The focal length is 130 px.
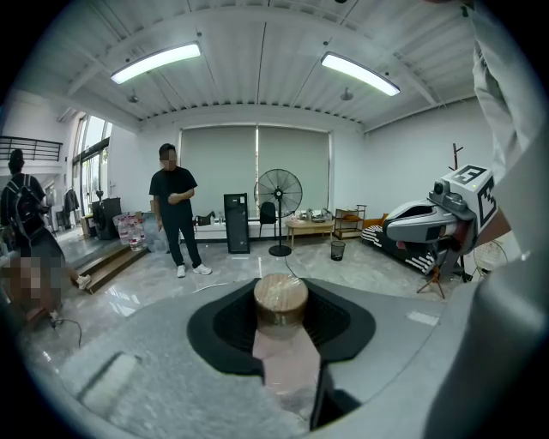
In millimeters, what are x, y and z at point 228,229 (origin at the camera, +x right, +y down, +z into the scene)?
(-797, 197, 2086)

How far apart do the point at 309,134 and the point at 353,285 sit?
10.023ft

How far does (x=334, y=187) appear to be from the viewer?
110.20 inches

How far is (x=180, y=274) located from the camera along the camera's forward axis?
1.41 m

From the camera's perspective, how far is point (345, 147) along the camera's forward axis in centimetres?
265.3

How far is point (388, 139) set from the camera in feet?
6.76

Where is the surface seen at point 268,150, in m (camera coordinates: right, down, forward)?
(-0.159, -1.441, 2.594)

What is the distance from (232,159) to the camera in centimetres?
252.4

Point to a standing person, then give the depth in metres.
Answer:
(175, 209), 1.270 metres

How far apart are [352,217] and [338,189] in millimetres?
738

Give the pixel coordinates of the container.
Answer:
(281,301)

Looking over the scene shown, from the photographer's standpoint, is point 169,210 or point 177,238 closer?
point 169,210

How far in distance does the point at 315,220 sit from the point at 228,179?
79.47 inches

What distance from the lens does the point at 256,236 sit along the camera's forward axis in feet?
8.98

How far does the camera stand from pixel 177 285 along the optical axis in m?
1.27

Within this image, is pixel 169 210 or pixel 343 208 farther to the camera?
pixel 343 208

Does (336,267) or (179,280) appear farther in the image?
(336,267)

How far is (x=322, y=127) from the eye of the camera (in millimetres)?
2485

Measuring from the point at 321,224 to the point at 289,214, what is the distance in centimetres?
74.9
